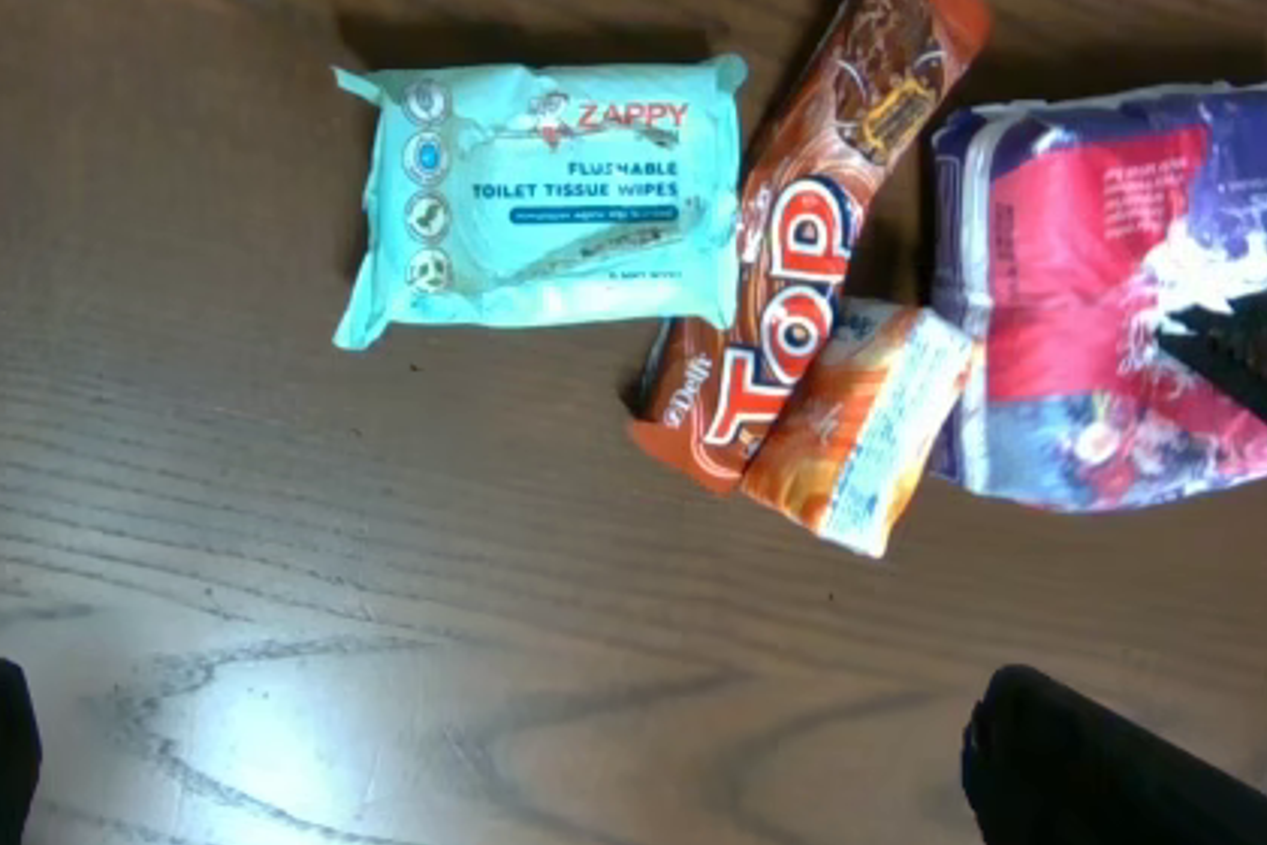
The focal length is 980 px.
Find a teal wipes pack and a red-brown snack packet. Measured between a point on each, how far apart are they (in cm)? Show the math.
Teal wipes pack: at (553, 173), depth: about 27.5 cm
Red-brown snack packet: at (900, 43), depth: about 29.1 cm
Difference across the image: about 11.3 cm
Depth difference = 29.1 - 27.5 = 1.6 cm
Total distance = sqrt(difference across the image^2 + depth difference^2) = sqrt(11.3^2 + 1.6^2) = 11.4 cm
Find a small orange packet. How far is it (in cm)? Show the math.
Pixel: (834, 472)
Edges: (807, 526), (916, 307)
Span in pixels = sqrt((916 - 807)^2 + (526 - 307)^2) = 245 px
Physical span: about 7.2 cm
Distance = focal length * physical span / span in pixels = 980 * 7.2 / 245 = 28.8 cm
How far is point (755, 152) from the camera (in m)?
0.30
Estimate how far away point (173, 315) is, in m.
0.29
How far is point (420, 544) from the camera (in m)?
0.32
